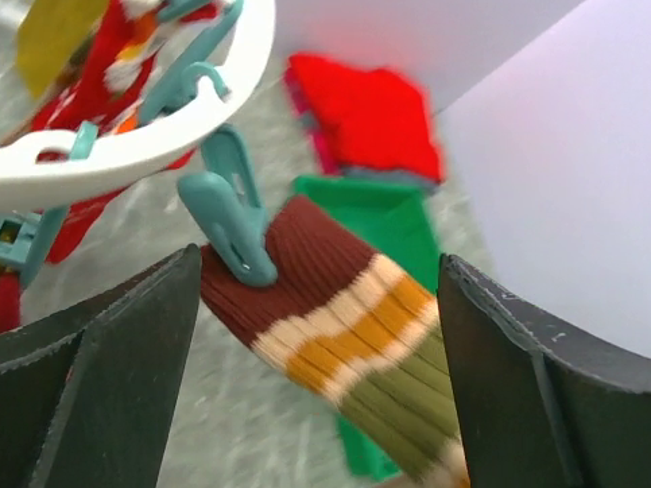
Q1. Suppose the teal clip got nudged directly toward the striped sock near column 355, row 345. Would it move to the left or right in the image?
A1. right

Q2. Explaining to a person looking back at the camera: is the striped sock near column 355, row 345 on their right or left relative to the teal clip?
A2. left

